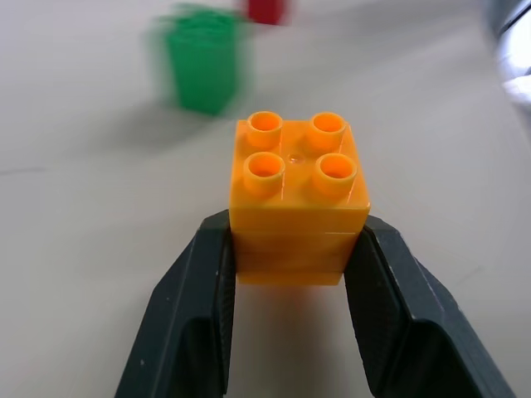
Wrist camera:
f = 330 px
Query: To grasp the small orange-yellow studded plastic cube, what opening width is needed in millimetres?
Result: 32mm.
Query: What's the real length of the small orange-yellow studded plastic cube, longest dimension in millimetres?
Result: 47mm.
